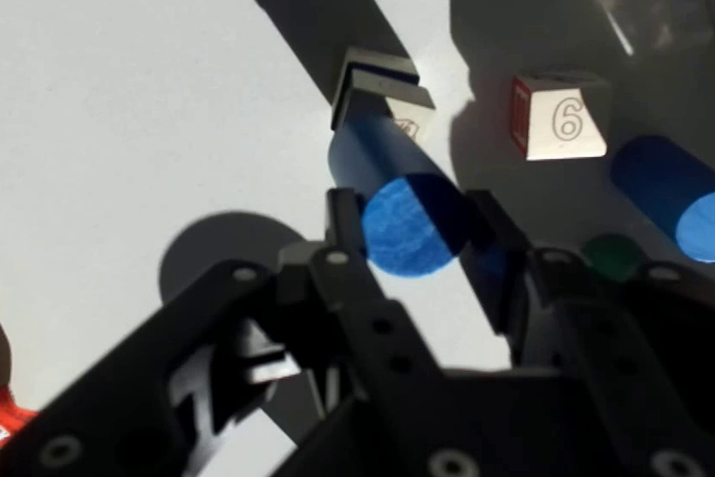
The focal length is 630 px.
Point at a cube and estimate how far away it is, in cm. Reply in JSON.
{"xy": [561, 96], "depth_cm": 24.1}
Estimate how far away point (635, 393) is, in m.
0.082
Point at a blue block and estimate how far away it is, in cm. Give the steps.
Pixel: (702, 211)
Opposite edges: (657, 225), (713, 170)
Apparent size = √((713 − 657)² + (225 − 170)²) = 78 px
Real size ≈ 2.8 cm
Distance from the camera = focal length × real size ÷ apparent size = 630 × 2.8 ÷ 78 = 22.6 cm
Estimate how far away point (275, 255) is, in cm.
31.1
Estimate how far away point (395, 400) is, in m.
0.080
